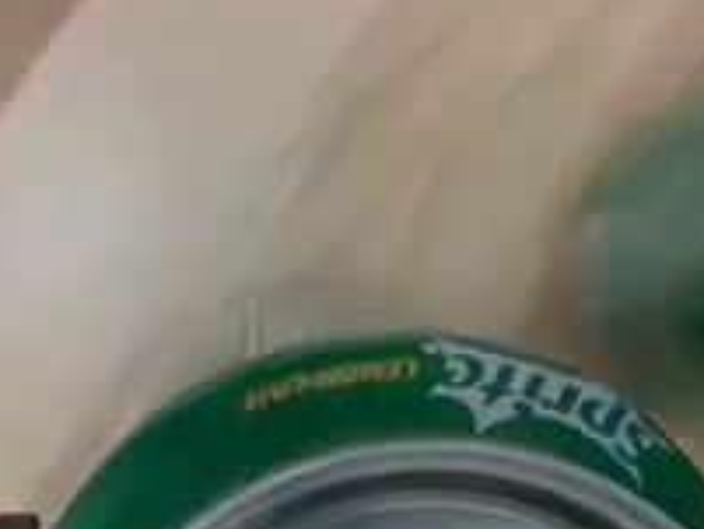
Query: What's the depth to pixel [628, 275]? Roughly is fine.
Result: Along the camera's viewing axis, pixel [628, 275] is 18 centimeters out.
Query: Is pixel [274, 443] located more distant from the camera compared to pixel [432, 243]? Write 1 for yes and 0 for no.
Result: 0
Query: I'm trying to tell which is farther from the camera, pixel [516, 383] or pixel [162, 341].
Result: Between pixel [516, 383] and pixel [162, 341], the one lying at greater depth is pixel [162, 341].
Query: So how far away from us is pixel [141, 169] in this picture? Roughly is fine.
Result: Pixel [141, 169] has a depth from the camera of 20 centimeters.
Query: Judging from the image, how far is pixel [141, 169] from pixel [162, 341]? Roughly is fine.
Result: The actual distance between pixel [141, 169] and pixel [162, 341] is close to 3 centimeters.
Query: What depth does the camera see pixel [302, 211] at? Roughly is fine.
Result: In camera coordinates, pixel [302, 211] has a depth of 20 centimeters.
